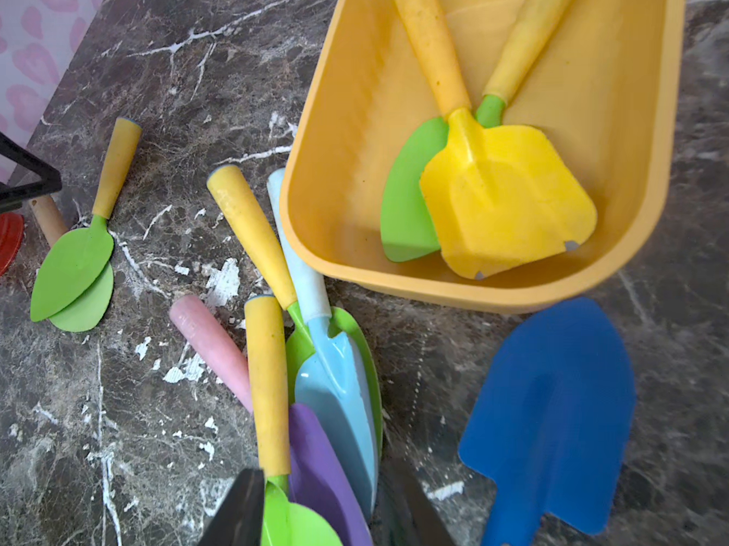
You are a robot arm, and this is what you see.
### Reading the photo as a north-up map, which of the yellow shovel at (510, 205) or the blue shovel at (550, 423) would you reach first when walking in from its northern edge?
the yellow shovel

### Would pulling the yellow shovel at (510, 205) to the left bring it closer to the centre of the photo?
yes

